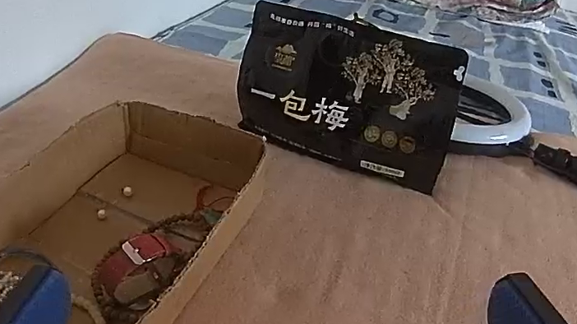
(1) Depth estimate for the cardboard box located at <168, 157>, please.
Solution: 19.5in
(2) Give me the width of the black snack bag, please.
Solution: 5.9in
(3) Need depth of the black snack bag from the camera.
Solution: 20.3in
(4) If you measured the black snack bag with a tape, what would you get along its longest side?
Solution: 9.3in
